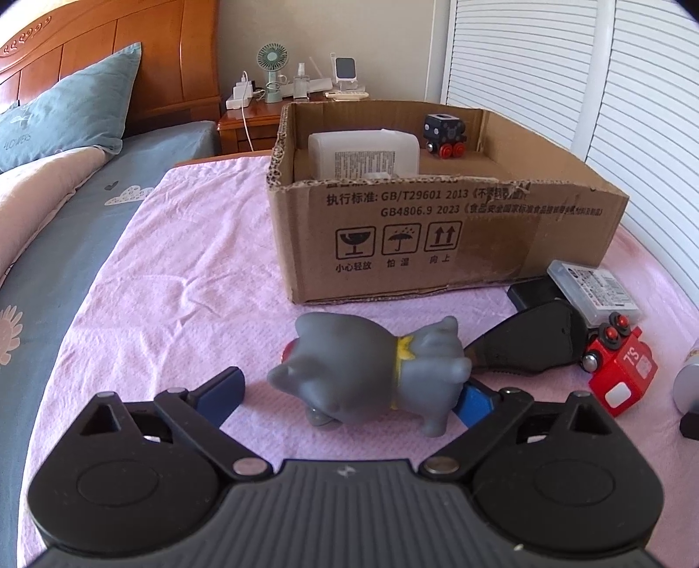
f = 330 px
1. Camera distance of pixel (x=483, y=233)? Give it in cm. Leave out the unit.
16.9
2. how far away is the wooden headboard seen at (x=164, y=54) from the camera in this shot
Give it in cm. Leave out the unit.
69.2
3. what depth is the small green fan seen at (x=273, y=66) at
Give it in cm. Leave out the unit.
82.4
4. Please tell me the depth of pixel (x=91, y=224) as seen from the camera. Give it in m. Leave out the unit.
0.424
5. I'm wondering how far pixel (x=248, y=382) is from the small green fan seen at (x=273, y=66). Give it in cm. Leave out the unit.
102.7
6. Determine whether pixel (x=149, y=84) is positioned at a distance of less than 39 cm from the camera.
No
